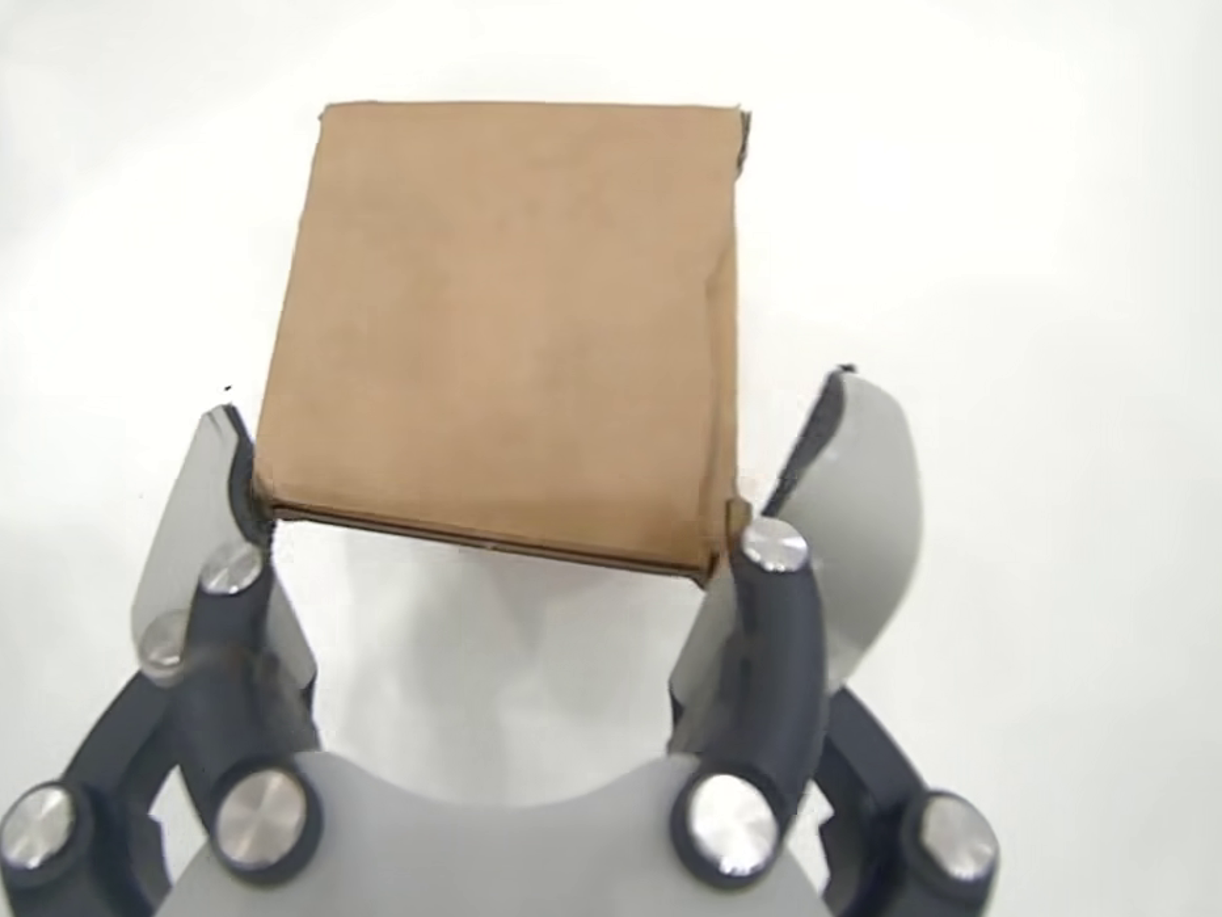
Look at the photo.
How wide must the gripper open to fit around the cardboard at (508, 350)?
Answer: 7.8 centimetres
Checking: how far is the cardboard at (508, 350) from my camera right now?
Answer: 10.4 centimetres
